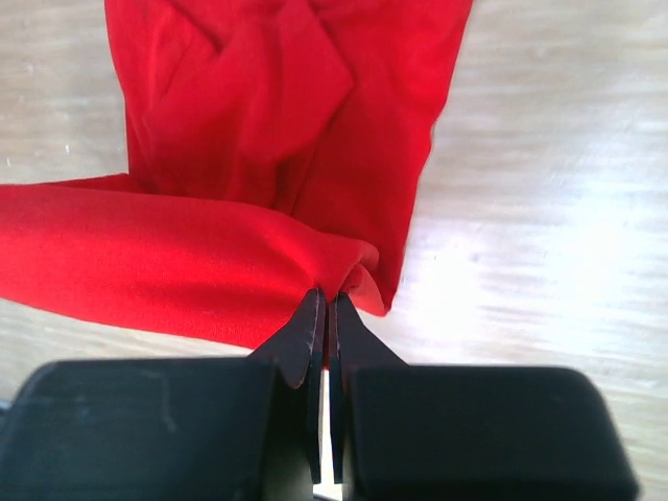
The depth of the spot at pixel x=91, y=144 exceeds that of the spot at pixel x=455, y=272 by 0.071 metres.
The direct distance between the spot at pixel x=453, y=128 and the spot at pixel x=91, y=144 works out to 0.301 metres.
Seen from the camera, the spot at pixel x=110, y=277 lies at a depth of 0.171 metres.
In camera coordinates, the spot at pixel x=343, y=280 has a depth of 0.143 metres.
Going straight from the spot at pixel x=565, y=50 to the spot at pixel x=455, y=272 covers 0.145 metres.
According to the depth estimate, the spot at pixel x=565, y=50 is 0.225 metres from the camera.
